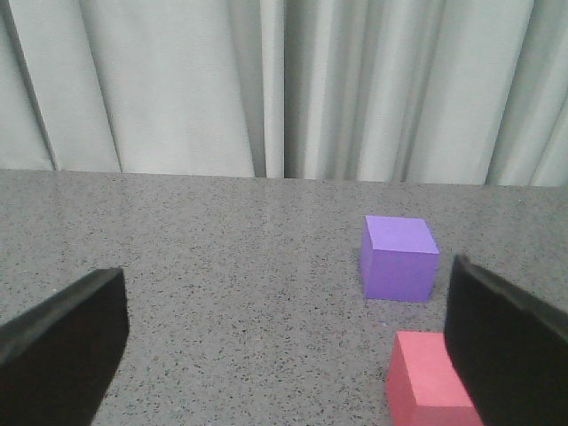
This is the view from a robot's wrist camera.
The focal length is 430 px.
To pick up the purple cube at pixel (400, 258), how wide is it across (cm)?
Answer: 7.6
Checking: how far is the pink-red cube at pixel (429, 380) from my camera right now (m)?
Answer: 0.277
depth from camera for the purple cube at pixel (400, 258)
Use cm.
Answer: 40.1
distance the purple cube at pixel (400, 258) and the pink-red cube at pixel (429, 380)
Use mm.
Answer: 137
